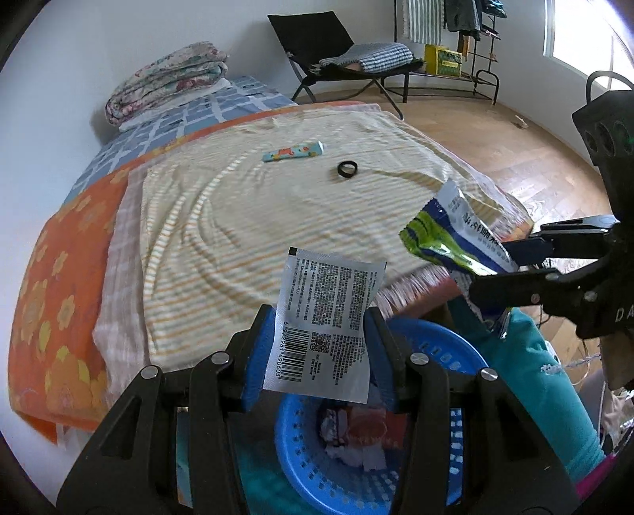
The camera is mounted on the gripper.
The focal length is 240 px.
- the flat silver sachet at 329,313 range from camera: 11.8cm
- range to the point at 363,437: 32.4cm
- distance from the point at 262,367 to the flat silver sachet at 329,313: 4.7cm
- distance from camera to the point at 262,367: 8.2cm
